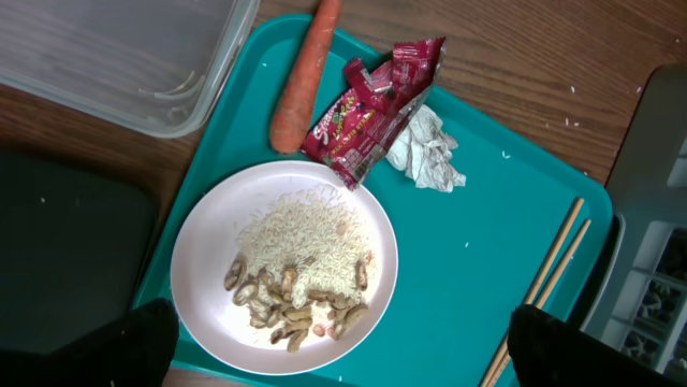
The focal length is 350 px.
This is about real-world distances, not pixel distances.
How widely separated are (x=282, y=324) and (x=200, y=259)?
0.093 metres

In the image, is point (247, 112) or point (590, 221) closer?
point (247, 112)

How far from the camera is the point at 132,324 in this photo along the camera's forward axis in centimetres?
7.7

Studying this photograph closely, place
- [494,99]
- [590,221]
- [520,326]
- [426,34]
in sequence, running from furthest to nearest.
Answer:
[590,221] → [494,99] → [426,34] → [520,326]

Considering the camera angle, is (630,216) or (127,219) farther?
(630,216)

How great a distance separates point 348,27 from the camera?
29.0cm

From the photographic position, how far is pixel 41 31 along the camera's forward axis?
23.9 cm

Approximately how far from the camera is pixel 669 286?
31.8cm

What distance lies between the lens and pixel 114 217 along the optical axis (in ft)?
0.860

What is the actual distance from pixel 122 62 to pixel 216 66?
0.068 meters

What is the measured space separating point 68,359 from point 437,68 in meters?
0.249

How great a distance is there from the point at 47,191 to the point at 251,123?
15.4 cm

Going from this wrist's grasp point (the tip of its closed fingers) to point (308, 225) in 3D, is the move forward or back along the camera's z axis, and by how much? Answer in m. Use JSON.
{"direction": "forward", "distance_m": 0.200}

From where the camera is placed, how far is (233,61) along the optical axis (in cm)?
26.4

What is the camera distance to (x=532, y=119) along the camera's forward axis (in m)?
0.350

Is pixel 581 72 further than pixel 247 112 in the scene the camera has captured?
Yes

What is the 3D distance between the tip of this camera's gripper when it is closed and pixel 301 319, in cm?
22.6

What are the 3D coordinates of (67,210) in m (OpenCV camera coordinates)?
(-0.205, 0.011, 0.255)

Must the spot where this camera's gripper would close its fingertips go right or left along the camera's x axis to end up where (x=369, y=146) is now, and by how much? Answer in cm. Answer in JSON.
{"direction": "right", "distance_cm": 2.1}

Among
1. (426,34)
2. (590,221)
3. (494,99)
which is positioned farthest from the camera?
(590,221)

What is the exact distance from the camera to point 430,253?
341 mm

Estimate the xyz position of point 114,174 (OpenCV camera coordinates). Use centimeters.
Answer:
(-17.5, -1.5, 26.4)

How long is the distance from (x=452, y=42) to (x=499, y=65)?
5.5cm

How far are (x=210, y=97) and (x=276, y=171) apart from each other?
0.241ft

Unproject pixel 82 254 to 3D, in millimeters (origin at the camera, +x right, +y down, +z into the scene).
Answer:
(-198, 45, 261)

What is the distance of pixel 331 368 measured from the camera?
33.4cm

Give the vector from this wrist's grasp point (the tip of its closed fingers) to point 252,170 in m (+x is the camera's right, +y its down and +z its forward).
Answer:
(-0.069, -0.052, 0.173)
